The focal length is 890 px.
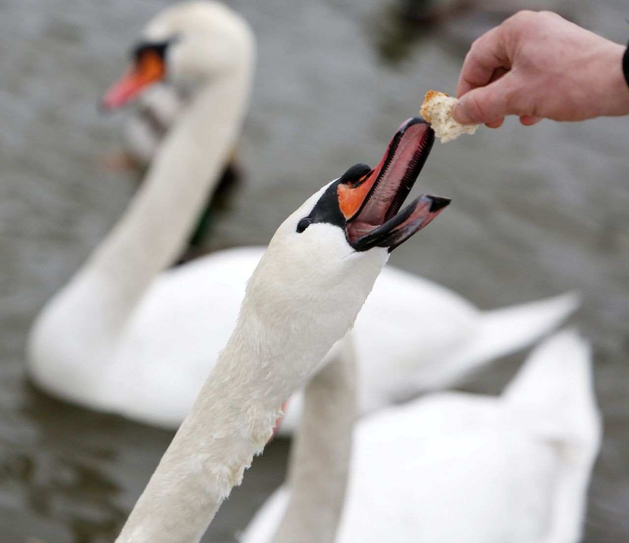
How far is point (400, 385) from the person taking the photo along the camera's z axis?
518 centimetres

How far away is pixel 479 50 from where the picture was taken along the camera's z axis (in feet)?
6.11

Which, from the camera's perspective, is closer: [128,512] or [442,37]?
[128,512]

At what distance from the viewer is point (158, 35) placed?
16.9 ft

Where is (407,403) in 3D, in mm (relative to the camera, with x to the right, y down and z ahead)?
(550, 782, 5305)

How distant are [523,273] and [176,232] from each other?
2.98 meters

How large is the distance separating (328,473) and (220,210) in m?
4.31

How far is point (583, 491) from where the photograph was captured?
451cm

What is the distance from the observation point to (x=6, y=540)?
4102 millimetres

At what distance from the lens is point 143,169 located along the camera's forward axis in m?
7.15

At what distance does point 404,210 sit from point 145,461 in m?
3.49

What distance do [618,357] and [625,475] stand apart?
3.67 ft

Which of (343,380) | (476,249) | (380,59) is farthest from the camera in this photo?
(380,59)

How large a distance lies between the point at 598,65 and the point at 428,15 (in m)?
9.16

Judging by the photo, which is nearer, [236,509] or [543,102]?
[543,102]

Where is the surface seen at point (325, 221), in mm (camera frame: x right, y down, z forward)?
(19, -88, 1574)

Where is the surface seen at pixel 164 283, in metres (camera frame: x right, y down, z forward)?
(-0.88, 0.07, 5.23)

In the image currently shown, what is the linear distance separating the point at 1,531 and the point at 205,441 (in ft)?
9.13

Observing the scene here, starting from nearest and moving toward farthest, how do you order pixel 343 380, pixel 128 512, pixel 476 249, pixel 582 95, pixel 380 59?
pixel 582 95, pixel 343 380, pixel 128 512, pixel 476 249, pixel 380 59

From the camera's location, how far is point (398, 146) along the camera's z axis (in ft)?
5.03

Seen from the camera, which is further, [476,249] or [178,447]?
[476,249]

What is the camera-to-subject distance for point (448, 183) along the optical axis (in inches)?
299

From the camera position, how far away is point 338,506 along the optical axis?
9.70 ft
